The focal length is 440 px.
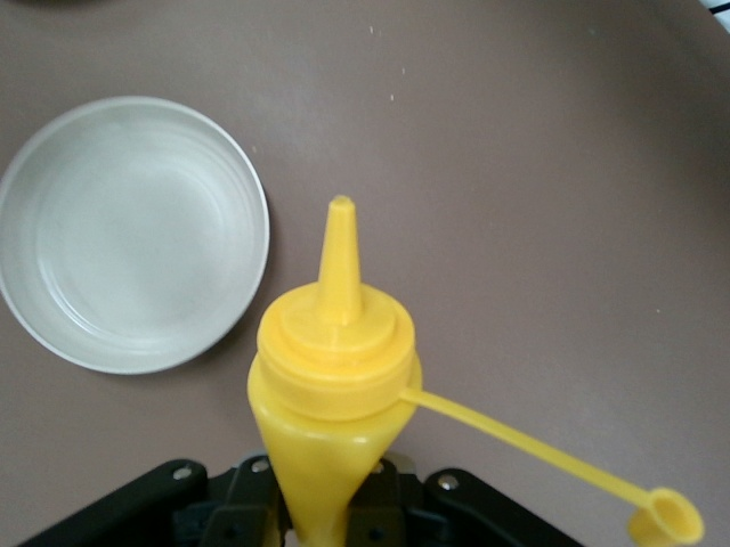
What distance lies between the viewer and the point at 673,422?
1.099 feet

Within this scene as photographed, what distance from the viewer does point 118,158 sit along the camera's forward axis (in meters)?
0.34

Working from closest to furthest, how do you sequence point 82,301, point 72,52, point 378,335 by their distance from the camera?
point 378,335 → point 82,301 → point 72,52

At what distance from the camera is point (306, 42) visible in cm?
35.3

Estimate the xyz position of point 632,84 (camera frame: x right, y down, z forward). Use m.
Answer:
(0.214, -0.154, 0.353)

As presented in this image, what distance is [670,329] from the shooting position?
34.0cm

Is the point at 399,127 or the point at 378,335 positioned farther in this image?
the point at 399,127

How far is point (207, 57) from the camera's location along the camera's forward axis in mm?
351

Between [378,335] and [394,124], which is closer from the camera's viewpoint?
[378,335]

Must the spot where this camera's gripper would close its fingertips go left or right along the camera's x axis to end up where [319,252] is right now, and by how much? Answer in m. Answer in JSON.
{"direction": "left", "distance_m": 0.026}

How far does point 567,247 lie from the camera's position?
1.126 ft

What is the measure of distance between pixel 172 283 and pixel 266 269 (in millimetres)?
71

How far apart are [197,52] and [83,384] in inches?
10.79

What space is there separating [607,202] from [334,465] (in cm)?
32.8

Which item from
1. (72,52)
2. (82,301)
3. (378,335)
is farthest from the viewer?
(72,52)

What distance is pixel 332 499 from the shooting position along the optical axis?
0.360ft

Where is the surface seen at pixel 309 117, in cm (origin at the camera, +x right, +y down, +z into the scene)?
(-4.6, -12.5, 34.8)

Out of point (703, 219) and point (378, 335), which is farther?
point (703, 219)

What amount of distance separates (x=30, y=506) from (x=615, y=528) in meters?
0.44

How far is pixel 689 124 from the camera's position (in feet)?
1.15

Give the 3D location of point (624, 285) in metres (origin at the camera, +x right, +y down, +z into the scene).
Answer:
(0.200, 0.008, 0.342)

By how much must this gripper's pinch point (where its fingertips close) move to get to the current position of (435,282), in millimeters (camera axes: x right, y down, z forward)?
(62, -55, 176)

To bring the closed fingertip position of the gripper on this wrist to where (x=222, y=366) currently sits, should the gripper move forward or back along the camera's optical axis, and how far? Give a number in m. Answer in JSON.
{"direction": "forward", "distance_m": 0.170}

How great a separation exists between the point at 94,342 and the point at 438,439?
0.864 feet

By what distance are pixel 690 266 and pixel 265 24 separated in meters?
0.39

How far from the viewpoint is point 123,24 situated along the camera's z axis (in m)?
0.35

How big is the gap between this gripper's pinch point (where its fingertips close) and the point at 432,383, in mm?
183
